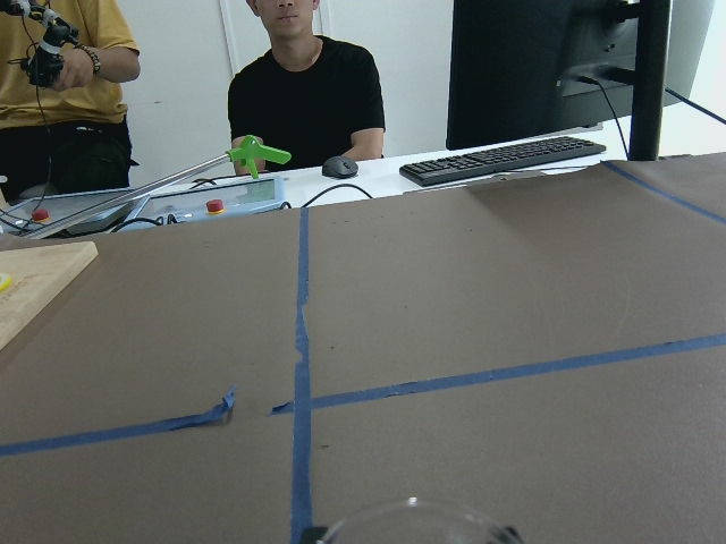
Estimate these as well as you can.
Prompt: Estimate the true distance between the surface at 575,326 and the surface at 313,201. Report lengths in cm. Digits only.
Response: 77

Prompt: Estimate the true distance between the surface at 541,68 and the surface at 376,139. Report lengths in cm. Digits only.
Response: 78

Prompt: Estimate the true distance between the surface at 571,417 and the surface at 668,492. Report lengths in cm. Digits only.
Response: 6

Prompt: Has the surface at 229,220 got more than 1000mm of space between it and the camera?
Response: no

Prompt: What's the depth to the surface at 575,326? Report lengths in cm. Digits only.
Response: 36

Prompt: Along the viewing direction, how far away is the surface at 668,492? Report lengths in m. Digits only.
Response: 0.23

